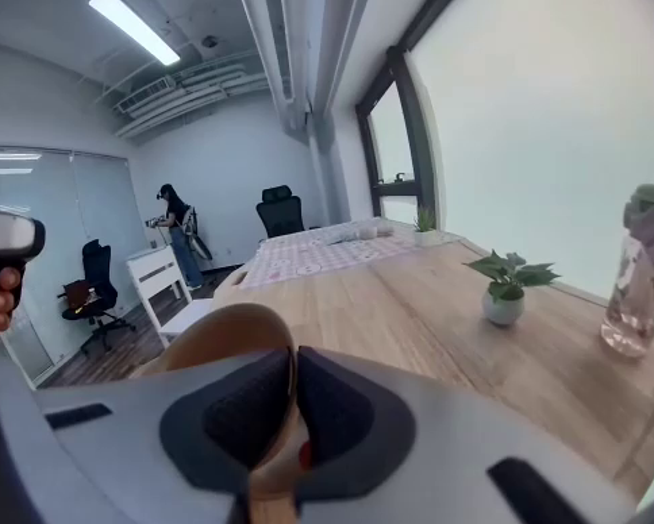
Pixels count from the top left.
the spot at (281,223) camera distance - 7.5 ft
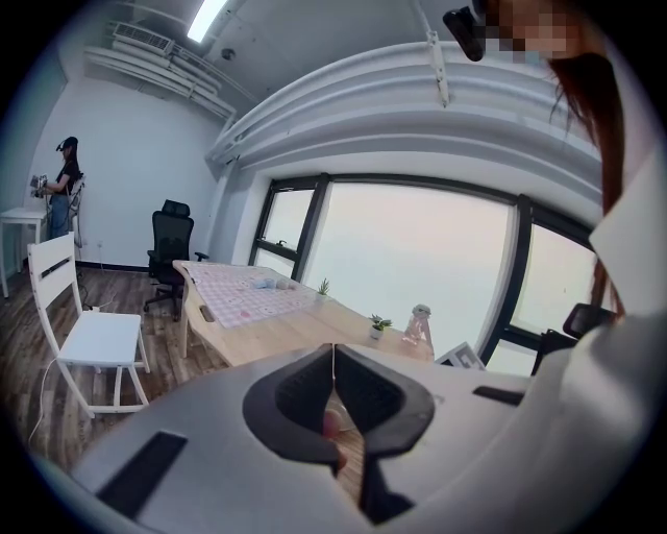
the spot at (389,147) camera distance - 2.9 ft
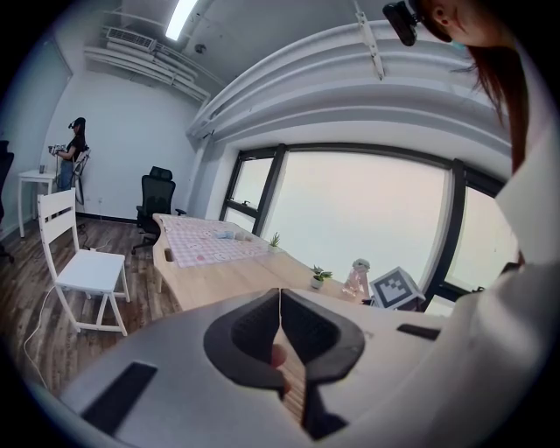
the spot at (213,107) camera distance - 3.9 ft
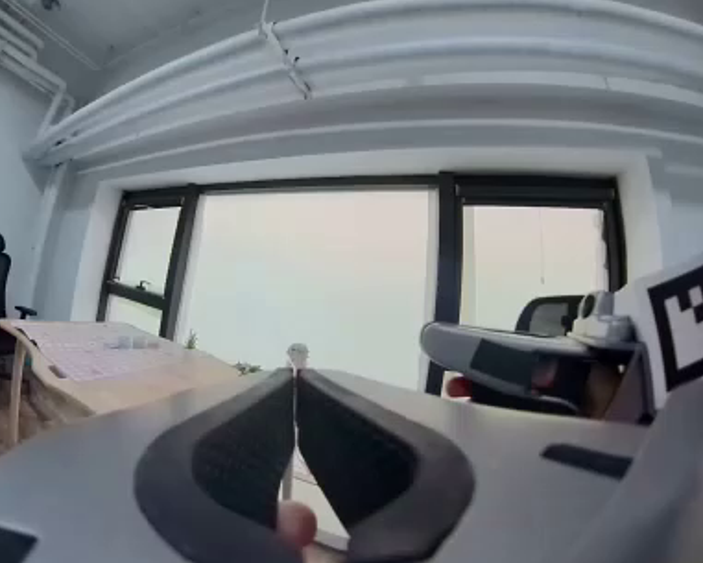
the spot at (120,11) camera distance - 3.9 ft
